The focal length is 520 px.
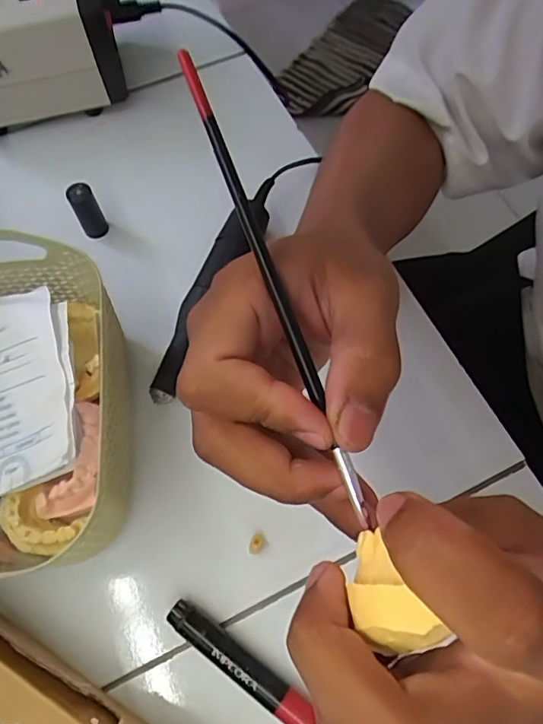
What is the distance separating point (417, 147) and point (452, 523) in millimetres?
290

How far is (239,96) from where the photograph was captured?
486 mm

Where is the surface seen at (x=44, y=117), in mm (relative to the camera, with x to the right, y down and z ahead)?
(-183, -197, 423)

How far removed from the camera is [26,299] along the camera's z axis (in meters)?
0.294

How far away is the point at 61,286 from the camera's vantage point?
12.55 inches

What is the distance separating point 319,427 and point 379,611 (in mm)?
54

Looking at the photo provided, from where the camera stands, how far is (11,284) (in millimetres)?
314

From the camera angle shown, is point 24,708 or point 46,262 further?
point 46,262

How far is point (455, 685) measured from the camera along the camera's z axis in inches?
5.24

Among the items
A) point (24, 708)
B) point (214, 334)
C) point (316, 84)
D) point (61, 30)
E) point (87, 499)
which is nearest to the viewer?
point (214, 334)

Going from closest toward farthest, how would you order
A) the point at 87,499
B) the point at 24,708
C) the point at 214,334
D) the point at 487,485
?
the point at 214,334 < the point at 24,708 < the point at 87,499 < the point at 487,485

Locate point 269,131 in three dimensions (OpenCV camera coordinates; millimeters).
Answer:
(-2, -232, 530)

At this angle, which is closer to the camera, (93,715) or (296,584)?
(93,715)

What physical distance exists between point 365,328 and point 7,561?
0.237m

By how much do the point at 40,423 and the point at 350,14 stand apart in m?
1.954

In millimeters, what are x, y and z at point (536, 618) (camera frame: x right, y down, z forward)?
(56, 54, 110)

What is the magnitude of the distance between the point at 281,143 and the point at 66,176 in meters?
0.216

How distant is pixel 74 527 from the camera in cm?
28.9

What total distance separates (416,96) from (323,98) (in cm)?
127.4

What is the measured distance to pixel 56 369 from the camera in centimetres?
27.6

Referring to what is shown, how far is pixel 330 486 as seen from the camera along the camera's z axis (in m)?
0.173

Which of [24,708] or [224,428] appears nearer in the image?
[224,428]

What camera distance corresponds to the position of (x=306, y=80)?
163.1 centimetres
